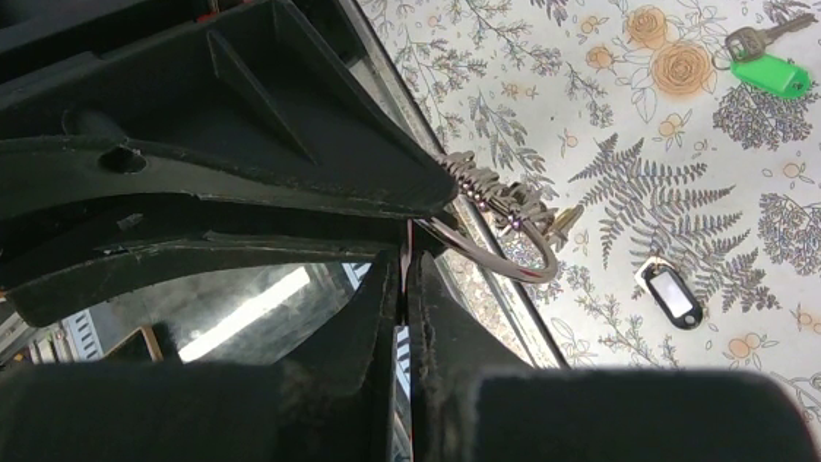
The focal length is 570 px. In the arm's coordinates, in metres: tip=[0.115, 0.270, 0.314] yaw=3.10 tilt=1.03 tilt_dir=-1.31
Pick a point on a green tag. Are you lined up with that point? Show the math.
Green tag: pixel (772, 75)
Going straight down, the gripper lands at: (597, 241)
Offset right in the image ≈ 0.117 m
Offset up in the image ≈ 0.108 m
Image right, in the arm's axes = (cos(yaw), sin(yaw)) = (cos(3.10), sin(3.10)) = (-0.999, 0.042)
Image up, in the arm's axes = (-sin(yaw), cos(yaw)) = (-0.042, -0.999)
Move = offset right × image right + offset up × image up = 0.117 × (-0.999, 0.042) + 0.108 × (-0.042, -0.999) = (-0.121, -0.103) m
Target = tip + move = (0.115, 0.270) + (-0.121, -0.103) = (-0.006, 0.167) m
Length of the move = √((-0.121)² + (-0.103)²) = 0.159 m
Lined up (within 0.02 m)? 0.159 ≥ 0.02, so no
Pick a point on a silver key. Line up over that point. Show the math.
Silver key: pixel (748, 43)
Going straight down, the gripper lands at: (597, 241)
Offset right in the image ≈ 0.105 m
Offset up in the image ≈ 0.132 m
Image right, in the arm's axes = (cos(yaw), sin(yaw)) = (cos(3.10), sin(3.10)) = (-0.999, 0.042)
Image up, in the arm's axes = (-sin(yaw), cos(yaw)) = (-0.042, -0.999)
Move = offset right × image right + offset up × image up = 0.105 × (-0.999, 0.042) + 0.132 × (-0.042, -0.999) = (-0.110, -0.127) m
Target = tip + move = (0.115, 0.270) + (-0.110, -0.127) = (0.005, 0.143) m
Length of the move = √((-0.110)² + (-0.127)²) = 0.168 m
Lined up already (within 0.02 m)? 0.168 ≥ 0.02, so no
